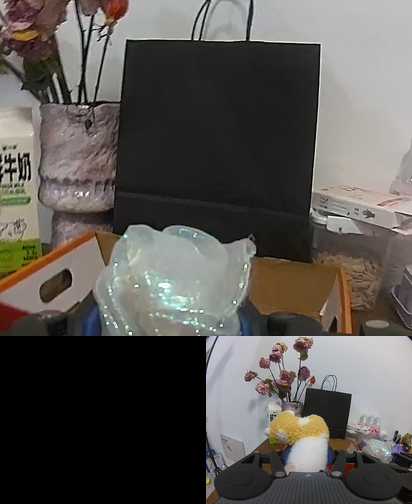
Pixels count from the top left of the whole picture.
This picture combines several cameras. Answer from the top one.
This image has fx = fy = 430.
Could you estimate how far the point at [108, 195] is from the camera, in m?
0.570 m.
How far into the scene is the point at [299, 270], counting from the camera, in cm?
49.2 cm.
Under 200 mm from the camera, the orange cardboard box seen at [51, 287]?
No.
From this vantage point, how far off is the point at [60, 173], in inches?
21.8 in.
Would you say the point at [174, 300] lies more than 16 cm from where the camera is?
No.
